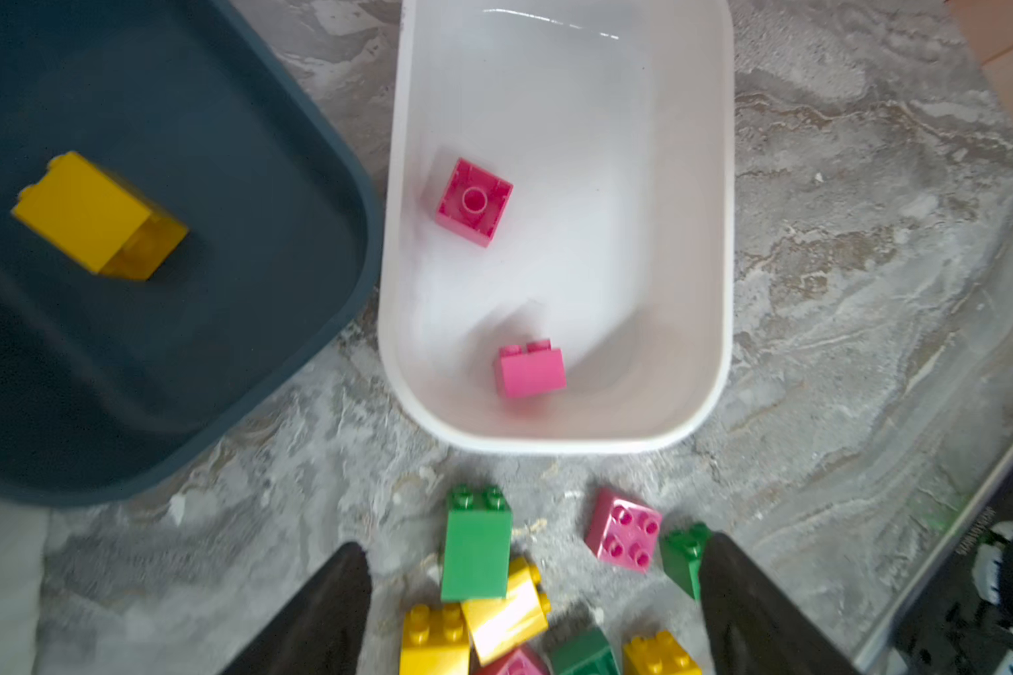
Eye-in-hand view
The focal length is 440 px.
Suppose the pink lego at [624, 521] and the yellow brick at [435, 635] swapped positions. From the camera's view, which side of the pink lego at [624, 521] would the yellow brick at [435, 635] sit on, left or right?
Right.
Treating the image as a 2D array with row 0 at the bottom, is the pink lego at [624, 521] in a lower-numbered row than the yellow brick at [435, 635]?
No.
